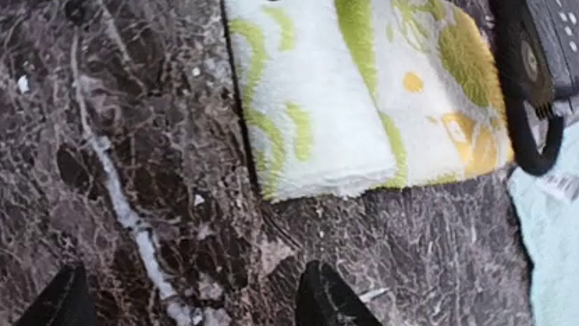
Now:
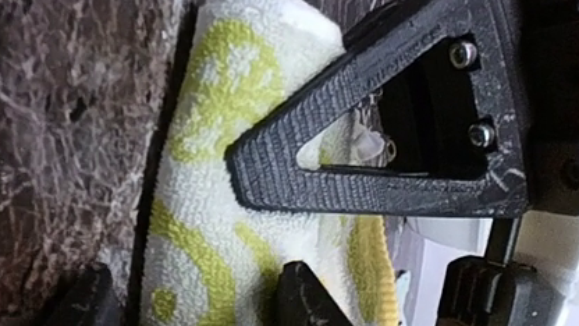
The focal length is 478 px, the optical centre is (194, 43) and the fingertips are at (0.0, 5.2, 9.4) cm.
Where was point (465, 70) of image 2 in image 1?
out of view
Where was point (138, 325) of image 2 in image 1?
[239, 97]
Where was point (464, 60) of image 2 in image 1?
out of view
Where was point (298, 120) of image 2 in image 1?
out of view
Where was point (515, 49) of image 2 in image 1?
out of view
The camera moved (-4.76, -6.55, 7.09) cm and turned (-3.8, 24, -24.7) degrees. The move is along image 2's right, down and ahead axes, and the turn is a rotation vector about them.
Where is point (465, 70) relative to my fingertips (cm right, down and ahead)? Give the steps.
In image 1: out of view, so can't triangulate
Depth: about 10.5 cm
Right of the camera: about 6.7 cm
Down from the camera: about 0.7 cm
Offset = (right, down, depth) - fingertips = (6.7, 0.7, 10.5) - (0.0, 5.2, 9.4) = (6.7, -4.5, 1.1) cm
Between the fingers? no
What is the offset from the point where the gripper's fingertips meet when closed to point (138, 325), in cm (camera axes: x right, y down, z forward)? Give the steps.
In image 1: (239, 97)
Lens distortion: too large to triangulate
Depth: about 10.4 cm
Right of the camera: about -1.4 cm
Down from the camera: about 7.0 cm
Offset = (right, down, depth) - fingertips = (-1.4, 7.0, 10.4) - (0.0, 5.2, 9.4) = (-1.4, 1.8, 1.0) cm
Between the fingers? no
